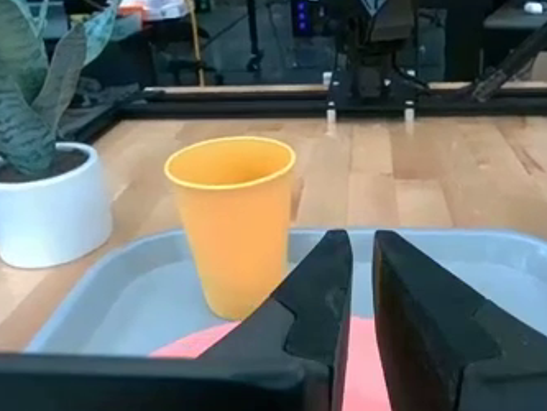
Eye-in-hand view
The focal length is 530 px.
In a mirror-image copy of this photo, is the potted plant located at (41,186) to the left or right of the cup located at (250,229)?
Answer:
right
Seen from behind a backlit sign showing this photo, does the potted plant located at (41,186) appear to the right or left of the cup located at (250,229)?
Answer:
right
